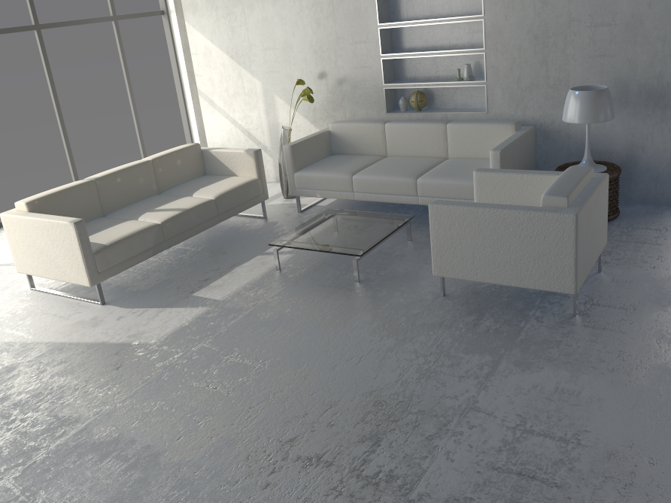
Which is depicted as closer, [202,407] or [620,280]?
[202,407]

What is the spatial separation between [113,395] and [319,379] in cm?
103

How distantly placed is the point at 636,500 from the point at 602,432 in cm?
37

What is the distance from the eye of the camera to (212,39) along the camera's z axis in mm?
6604

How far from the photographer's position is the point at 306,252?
15.9ft

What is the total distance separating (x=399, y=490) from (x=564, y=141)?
3.54 metres

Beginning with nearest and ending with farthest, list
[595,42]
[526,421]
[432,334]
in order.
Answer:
[526,421] < [432,334] < [595,42]

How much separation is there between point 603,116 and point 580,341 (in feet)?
6.31

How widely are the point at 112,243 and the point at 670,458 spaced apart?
3401 mm

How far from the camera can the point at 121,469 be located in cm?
277

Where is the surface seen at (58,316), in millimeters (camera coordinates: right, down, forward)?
(-1767, 417, 4279)

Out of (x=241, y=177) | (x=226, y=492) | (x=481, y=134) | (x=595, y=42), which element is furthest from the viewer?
(x=241, y=177)

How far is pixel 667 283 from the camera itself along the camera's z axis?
375cm

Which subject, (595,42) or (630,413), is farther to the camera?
(595,42)

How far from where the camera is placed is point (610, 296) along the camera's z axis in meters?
3.68

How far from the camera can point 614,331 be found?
131 inches

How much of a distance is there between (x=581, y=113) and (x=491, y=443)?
273 cm

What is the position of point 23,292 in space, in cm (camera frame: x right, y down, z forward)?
(-221, 29, 475)

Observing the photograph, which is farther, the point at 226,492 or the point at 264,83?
the point at 264,83

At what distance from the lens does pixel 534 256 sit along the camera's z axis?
11.3 ft

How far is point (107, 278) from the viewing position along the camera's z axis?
4.36 meters

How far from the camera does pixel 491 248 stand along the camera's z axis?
355 cm

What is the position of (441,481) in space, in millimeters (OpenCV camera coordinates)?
(394, 852, 2482)
